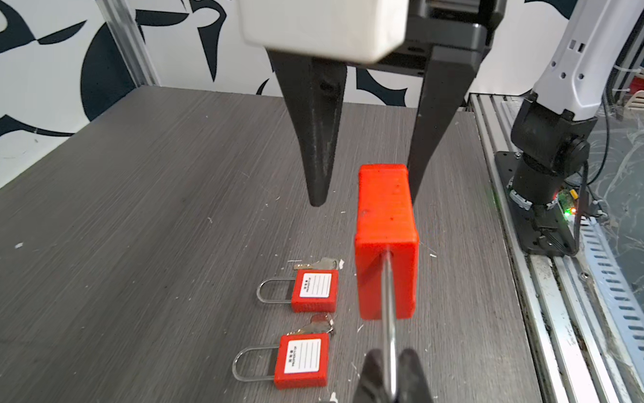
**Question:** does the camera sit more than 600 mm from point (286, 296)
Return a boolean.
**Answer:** False

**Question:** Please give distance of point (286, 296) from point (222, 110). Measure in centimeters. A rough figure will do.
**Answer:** 43 cm

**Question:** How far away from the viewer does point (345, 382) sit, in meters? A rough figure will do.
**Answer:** Its depth is about 0.31 m.

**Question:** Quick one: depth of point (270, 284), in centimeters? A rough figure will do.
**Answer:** Depth: 40 cm.

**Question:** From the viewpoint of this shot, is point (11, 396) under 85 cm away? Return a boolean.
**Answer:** True

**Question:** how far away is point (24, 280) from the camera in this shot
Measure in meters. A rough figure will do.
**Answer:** About 0.44 m from the camera.

